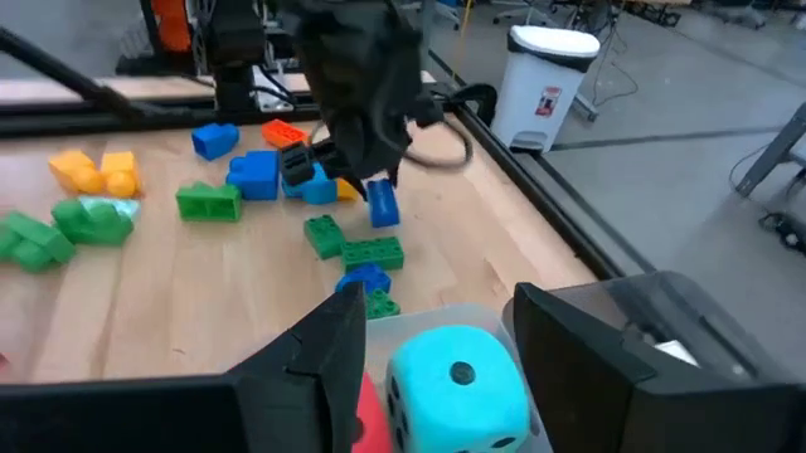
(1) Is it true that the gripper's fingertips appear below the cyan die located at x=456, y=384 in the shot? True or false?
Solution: false
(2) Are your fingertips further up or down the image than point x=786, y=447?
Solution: up
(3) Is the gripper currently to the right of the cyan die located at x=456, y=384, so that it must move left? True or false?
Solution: false
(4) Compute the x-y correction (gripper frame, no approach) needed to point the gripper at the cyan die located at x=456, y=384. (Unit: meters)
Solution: right 0.022 meters; down 0.126 meters
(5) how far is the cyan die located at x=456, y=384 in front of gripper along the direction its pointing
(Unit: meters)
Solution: approx. 0.109 meters
